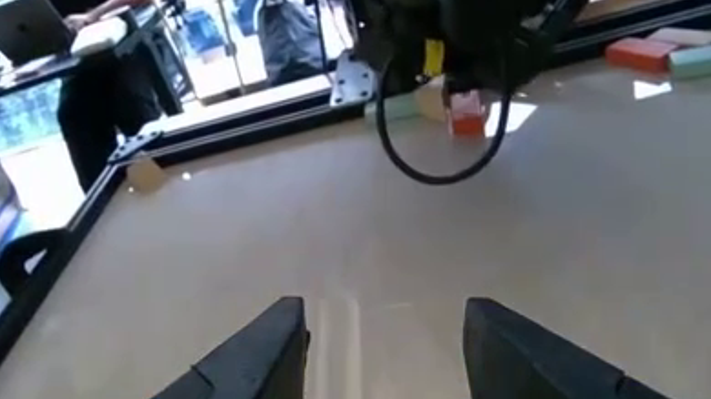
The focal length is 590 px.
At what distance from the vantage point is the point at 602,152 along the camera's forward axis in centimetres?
49.6

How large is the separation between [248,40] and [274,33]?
234 mm

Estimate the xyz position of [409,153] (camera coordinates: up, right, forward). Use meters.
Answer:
(0.044, 0.051, 0.581)

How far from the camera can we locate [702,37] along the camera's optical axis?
58.2 cm

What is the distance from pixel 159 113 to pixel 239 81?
3.261 ft

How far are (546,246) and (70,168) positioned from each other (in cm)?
329.8

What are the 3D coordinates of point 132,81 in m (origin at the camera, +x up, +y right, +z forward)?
(0.453, -0.856, 2.226)

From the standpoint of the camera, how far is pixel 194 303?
473 millimetres

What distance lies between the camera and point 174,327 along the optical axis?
1.490 ft

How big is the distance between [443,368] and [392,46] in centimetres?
24.8

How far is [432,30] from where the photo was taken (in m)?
0.46

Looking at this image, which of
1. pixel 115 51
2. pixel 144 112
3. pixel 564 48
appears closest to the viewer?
pixel 564 48

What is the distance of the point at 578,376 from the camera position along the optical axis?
74 mm

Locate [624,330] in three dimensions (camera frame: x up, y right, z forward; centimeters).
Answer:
(-7.5, 15.3, 34.4)

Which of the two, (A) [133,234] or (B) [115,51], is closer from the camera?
(A) [133,234]

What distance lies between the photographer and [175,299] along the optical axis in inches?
19.06

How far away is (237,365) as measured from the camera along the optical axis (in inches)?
2.96

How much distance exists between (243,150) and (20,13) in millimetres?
2004

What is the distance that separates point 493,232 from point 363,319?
121 millimetres

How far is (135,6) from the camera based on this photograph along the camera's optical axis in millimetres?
2289

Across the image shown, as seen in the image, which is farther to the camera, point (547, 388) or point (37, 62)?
point (37, 62)

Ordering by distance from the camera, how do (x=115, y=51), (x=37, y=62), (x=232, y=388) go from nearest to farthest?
(x=232, y=388) → (x=115, y=51) → (x=37, y=62)

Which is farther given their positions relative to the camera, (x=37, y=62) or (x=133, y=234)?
(x=37, y=62)
